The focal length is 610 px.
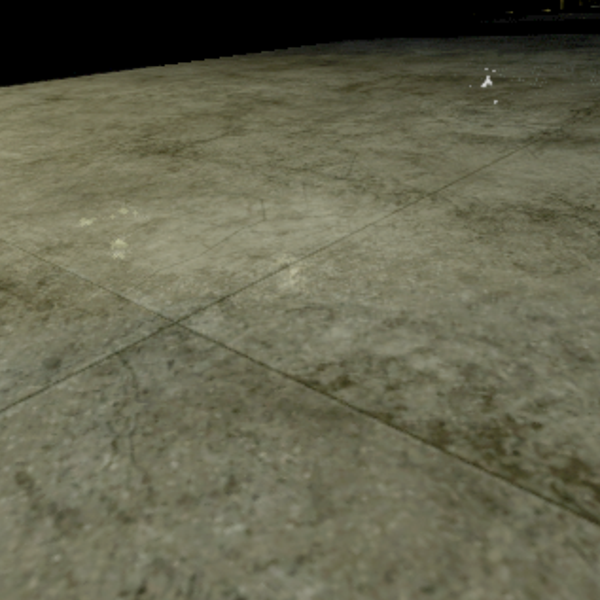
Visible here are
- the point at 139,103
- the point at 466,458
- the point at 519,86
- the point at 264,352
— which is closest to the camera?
the point at 466,458

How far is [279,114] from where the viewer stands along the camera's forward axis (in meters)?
2.26

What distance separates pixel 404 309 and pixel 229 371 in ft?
0.83

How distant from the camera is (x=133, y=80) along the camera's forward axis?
12.6 feet

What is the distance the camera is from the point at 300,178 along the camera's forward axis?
1.42m

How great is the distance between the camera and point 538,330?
0.75 metres

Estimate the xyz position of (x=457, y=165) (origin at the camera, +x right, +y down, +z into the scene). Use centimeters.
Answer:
(38, -33, 144)

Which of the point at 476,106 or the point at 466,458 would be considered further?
the point at 476,106

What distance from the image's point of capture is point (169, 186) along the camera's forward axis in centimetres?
142

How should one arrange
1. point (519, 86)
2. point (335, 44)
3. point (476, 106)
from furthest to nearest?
1. point (335, 44)
2. point (519, 86)
3. point (476, 106)

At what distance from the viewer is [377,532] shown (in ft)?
1.66

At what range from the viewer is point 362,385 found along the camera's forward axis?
67 centimetres

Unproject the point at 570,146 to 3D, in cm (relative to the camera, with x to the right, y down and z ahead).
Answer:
(70, -40, 154)

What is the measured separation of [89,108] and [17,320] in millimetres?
2189

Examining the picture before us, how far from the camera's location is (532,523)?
1.66 ft

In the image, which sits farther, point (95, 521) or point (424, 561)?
point (95, 521)

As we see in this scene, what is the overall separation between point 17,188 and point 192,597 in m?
1.31

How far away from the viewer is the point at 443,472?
0.56 m

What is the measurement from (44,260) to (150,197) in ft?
1.18

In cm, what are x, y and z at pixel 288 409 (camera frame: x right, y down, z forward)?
(-1, 11, 64)

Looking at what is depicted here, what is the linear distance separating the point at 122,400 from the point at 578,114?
1798mm

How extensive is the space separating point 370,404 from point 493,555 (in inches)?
7.6

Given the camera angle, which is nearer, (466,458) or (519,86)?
(466,458)
